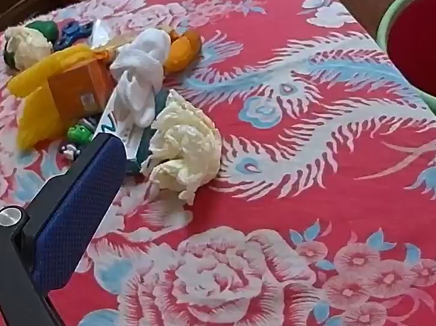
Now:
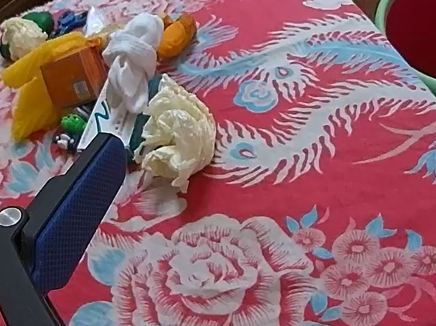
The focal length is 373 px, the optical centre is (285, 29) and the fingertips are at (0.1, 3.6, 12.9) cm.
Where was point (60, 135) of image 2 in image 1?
[66, 145]
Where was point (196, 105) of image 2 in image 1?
[202, 120]
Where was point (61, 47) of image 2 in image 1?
[69, 59]
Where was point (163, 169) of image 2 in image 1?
[170, 182]
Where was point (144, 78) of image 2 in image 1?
[151, 92]
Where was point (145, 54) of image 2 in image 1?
[153, 69]
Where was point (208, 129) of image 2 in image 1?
[214, 144]
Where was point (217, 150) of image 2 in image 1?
[222, 164]
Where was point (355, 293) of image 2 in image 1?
[356, 303]
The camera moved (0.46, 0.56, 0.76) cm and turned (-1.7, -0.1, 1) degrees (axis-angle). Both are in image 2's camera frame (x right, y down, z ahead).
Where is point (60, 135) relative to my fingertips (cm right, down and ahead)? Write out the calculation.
In image 1: (66, 145)
Lens distortion: too large to triangulate
Depth by eye ≈ 26.5 cm
Right of the camera ≈ -19.1 cm
Down from the camera ≈ 9.0 cm
From the fingertips = (right, down, depth) - fingertips = (-19.1, 9.0, 26.5) - (0.1, 3.6, 12.9) = (-19.2, 5.4, 13.6) cm
Is that point where the fingertips would close? no
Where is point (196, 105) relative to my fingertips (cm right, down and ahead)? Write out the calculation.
In image 1: (202, 120)
Lens distortion: small
With the camera's turn undone = (202, 120) rotated by (1.7, 0.1, -1) degrees = (205, 110)
Parallax in x = 205 - 196 = 9 px, too small to triangulate
Depth by eye ≈ 25.0 cm
Right of the camera ≈ -6.2 cm
Down from the camera ≈ 5.3 cm
From the fingertips = (right, down, depth) - fingertips = (-6.2, 5.3, 25.0) - (0.1, 3.6, 12.9) = (-6.3, 1.7, 12.1) cm
Is that point where the fingertips would close? no
